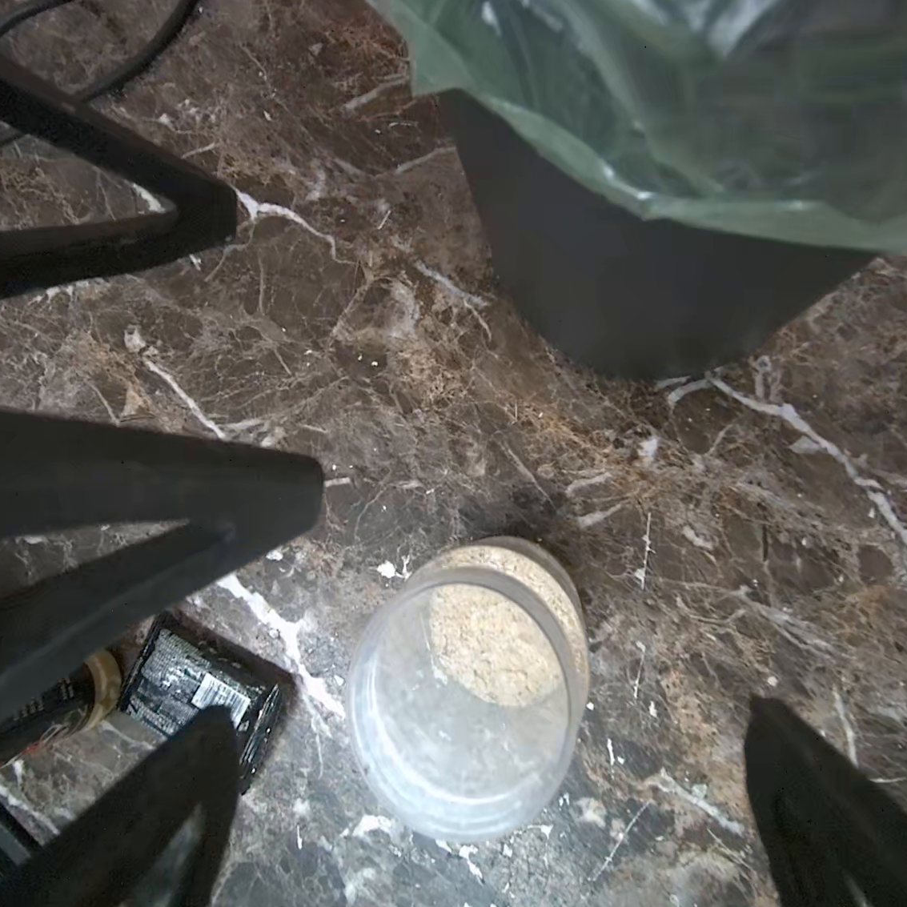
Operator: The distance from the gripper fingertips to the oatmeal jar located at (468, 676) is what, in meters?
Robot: 0.055 m
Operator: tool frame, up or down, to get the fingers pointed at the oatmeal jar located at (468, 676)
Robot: down
